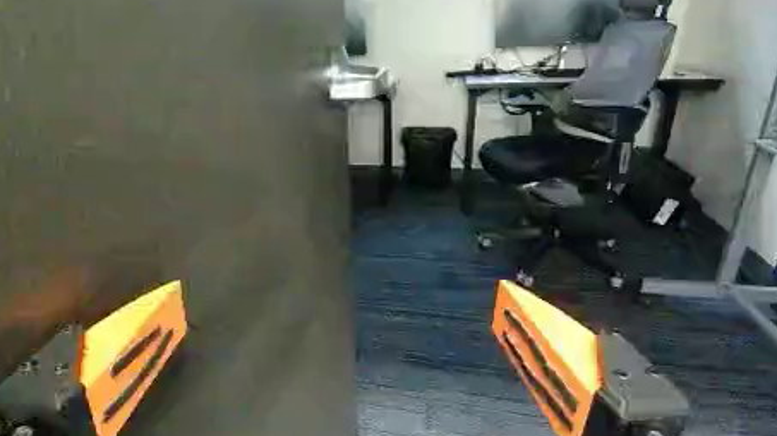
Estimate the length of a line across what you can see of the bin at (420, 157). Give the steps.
Physical span ≈ 31.5 cm
Edge pixels: (404, 156), (450, 159)
Span in the image = √((450 - 404)² + (159 - 156)²) = 46 px
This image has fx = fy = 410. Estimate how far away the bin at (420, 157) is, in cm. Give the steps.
Depth = focal length · physical span / span in the image = 410 · 31.5 / 46 = 280.8 cm
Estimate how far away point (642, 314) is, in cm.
152.6
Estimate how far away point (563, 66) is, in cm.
257.6
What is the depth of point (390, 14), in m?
2.77
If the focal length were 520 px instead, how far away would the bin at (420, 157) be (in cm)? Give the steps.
Depth = focal length · physical span / span in the image = 520 · 31.5 / 46 = 356.1 cm
